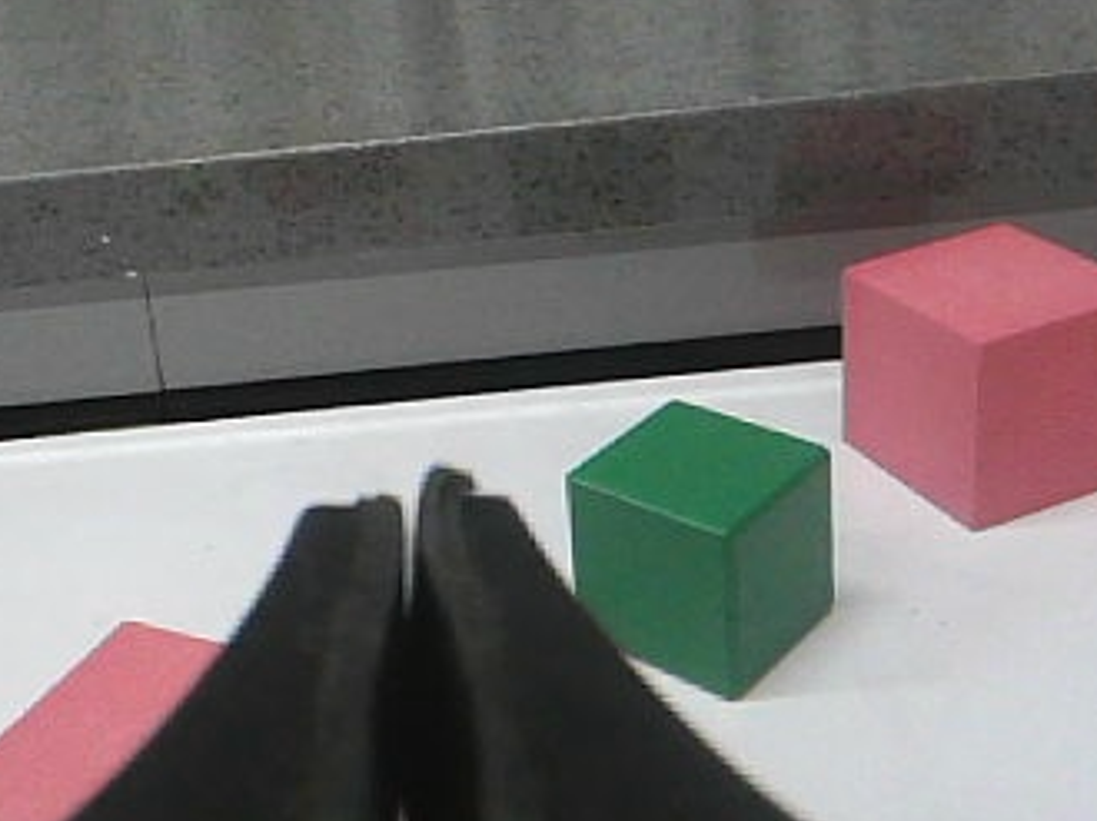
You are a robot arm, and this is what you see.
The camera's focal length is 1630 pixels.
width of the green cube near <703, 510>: 6.5 cm
